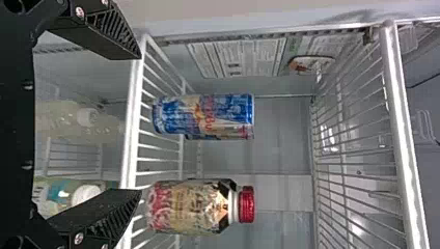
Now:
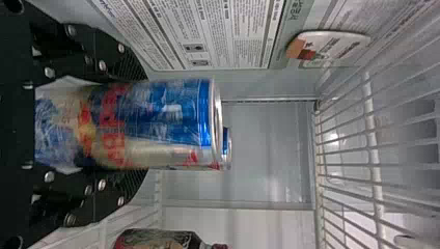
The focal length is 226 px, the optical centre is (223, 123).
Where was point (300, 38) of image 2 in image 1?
[295, 60]
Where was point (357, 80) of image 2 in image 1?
[334, 82]
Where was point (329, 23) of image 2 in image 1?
[310, 52]
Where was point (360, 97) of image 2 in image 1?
[334, 92]
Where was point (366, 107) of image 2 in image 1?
[338, 98]
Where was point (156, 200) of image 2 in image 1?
[198, 169]
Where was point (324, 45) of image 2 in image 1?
[309, 63]
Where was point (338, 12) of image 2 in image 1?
[314, 48]
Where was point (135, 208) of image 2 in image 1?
[188, 170]
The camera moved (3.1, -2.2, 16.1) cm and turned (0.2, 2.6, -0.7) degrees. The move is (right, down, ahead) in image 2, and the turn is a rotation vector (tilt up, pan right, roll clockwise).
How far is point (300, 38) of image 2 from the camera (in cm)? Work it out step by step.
In image 1: (295, 60)
Lens distortion: small
Without the rotation = (295, 60) rotated by (-0.2, -2.6, 0.7) degrees = (285, 62)
Disparity in y = 62 - 38 = 24 px
Pixels from centre = 62 - 123 = -61 px
Depth = (focal length * move down - pixels from centre * move ahead) / disparity = (226 * (-2.2) - (-61) * 16.1) / 24 = (-497.2 - (-982.1)) / 24 = 484.9 / 24 = 20.2 cm
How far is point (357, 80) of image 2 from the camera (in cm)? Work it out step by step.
In image 1: (334, 82)
Lens distortion: small
Without the rotation = (334, 82) rotated by (-0.2, -2.6, 0.7) degrees = (322, 85)
Disparity in x = 322 - 357 = -35 px
Pixels from centre = 322 - 223 = 99 px
Depth = (focal length * move right - pixels from centre * move ahead) / disparity = (226 * 3.1 - 99 * 16.1) / (-35) = (700.6 - 1593.9) / (-35) = -893.3 / (-35) = 25.5 cm
